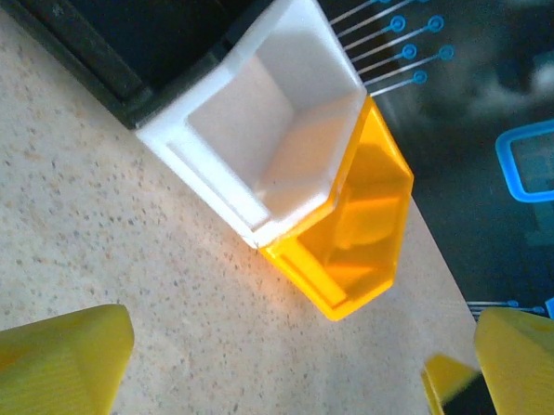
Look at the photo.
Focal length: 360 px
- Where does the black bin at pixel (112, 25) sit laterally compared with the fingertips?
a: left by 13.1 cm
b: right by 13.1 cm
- a
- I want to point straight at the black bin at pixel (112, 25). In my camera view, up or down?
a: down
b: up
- b
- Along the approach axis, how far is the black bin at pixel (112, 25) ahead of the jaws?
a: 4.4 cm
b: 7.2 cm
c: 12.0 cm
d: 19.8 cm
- d
